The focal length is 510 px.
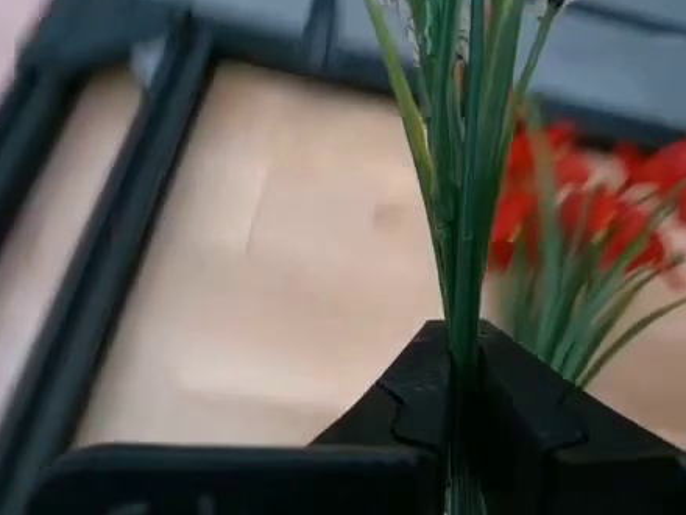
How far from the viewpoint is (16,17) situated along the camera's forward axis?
10.07 inches

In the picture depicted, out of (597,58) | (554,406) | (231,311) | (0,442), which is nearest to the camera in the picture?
(554,406)

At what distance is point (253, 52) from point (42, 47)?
0.096m

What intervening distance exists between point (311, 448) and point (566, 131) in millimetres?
287

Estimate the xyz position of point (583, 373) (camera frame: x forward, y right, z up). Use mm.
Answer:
(236, 118, -57)

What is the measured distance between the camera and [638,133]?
0.278 meters

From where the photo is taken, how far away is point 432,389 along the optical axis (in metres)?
0.070

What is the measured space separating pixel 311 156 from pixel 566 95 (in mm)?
150

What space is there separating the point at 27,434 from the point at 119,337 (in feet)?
0.148

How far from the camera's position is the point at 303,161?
10.50 inches

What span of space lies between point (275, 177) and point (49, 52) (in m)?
0.117

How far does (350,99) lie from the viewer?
0.286 metres

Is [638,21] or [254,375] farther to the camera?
[638,21]

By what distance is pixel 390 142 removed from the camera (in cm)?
27.8

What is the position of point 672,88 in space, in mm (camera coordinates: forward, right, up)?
(291, 204, 105)

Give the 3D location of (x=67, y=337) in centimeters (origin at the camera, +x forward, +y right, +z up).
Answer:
(20.1, -10.3, -3.0)

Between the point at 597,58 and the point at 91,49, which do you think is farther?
the point at 597,58

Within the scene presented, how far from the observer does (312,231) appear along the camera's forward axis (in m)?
0.251

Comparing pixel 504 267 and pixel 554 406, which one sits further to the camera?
pixel 504 267

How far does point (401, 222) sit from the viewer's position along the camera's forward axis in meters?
0.259

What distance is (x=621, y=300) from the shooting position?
0.815 feet

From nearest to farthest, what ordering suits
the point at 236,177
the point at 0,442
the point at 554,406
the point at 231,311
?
the point at 554,406
the point at 0,442
the point at 231,311
the point at 236,177

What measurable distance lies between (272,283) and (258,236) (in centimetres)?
2.5
